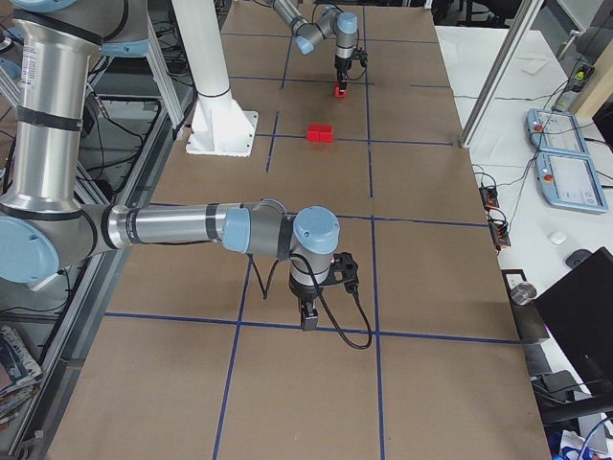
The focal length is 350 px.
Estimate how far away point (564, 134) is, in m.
1.789
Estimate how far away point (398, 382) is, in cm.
93.2
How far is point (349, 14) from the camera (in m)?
1.363
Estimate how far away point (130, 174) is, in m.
2.316
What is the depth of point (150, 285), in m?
1.091
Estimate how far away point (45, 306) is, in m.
1.814
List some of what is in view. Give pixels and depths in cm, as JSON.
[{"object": "metal cup", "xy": [522, 293], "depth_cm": 108.6}, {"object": "black monitor", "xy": [578, 308], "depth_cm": 85.5}, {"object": "aluminium profile post", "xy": [529, 14], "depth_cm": 101.5}]
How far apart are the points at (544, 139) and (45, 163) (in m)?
1.803
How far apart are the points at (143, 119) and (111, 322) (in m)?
2.050
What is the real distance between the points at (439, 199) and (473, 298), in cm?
38.5
